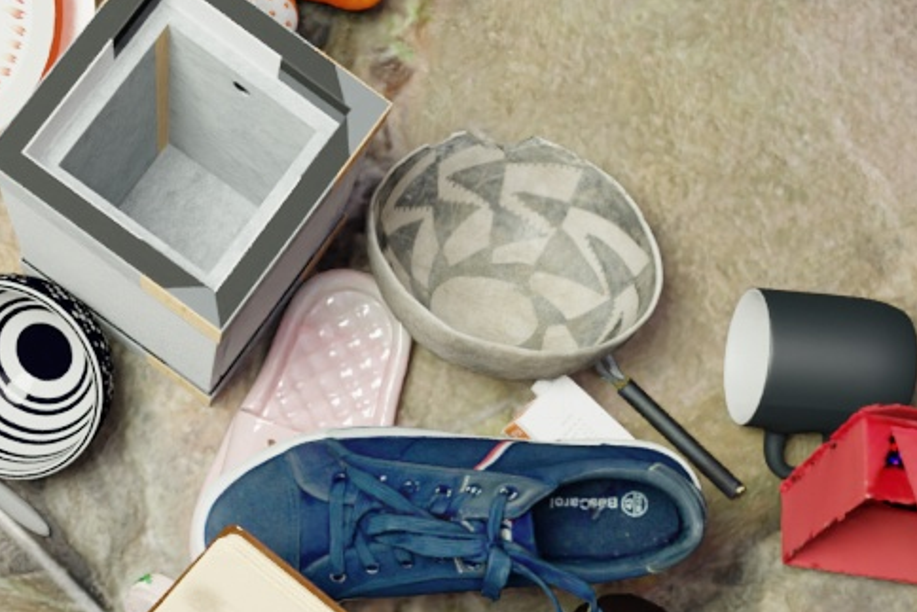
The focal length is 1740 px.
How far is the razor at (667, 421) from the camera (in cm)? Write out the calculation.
Edge pixels: (598, 360), (739, 496)
Real span across the line of sight ≈ 12.3 cm
Apparent span = sqrt((739 - 598)^2 + (496 - 360)^2) = 196 px
Distance = focal length * real span / apparent span = 1740 * 12.3 / 196 = 109.2 cm
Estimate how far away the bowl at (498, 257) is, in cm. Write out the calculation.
Edge pixels: (368, 255), (662, 257)
Real span across the line of sight ≈ 17.7 cm
Apparent span = sqrt((662 - 368)^2 + (257 - 255)^2) = 294 px
Distance = focal length * real span / apparent span = 1740 * 17.7 / 294 = 104.8 cm
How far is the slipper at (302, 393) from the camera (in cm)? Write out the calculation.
Edge pixels: (334, 270), (198, 549)
Real span across the line of sight ≈ 18.7 cm
Apparent span = sqrt((334 - 198)^2 + (549 - 270)^2) = 310 px
Distance = focal length * real span / apparent span = 1740 * 18.7 / 310 = 105.0 cm
